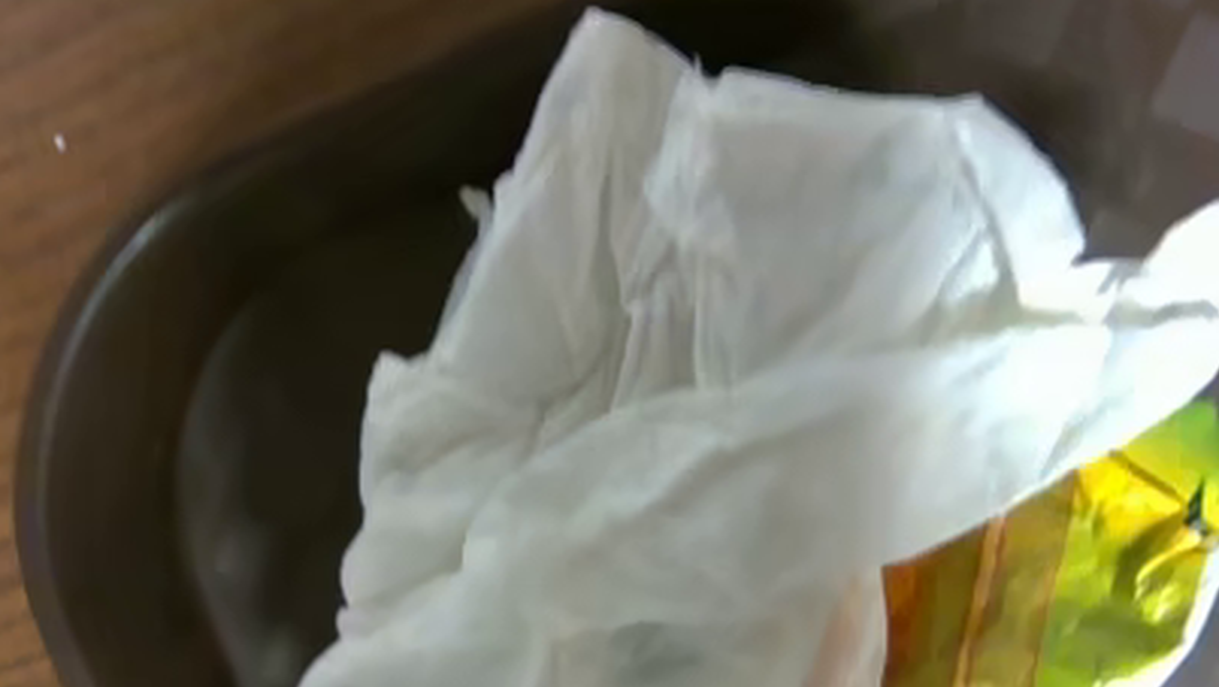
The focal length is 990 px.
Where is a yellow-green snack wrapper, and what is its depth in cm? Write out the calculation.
Pixel: (1081, 612)
Endpoints: (986, 527), (1172, 673)
Size in the image = sqrt((1172 - 986)^2 + (673 - 527)^2) = 236 px
Actual size: about 2.5 cm
Depth = focal length * actual size / size in the image = 990 * 2.5 / 236 = 10.5 cm
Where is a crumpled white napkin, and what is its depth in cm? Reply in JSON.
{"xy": [700, 506], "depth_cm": 9.5}
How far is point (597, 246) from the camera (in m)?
0.101
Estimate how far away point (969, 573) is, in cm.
10.2
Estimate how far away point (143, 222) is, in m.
0.135
